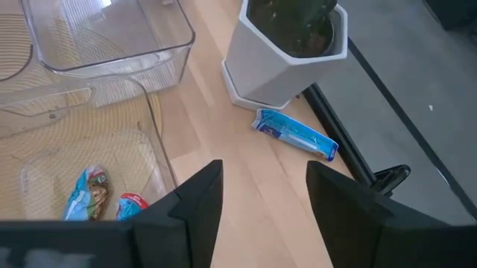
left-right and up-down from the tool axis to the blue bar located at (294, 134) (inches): 2.8 right / 2.7 down
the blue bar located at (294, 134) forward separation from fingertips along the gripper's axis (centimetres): 23.0
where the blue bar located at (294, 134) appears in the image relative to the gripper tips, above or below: above
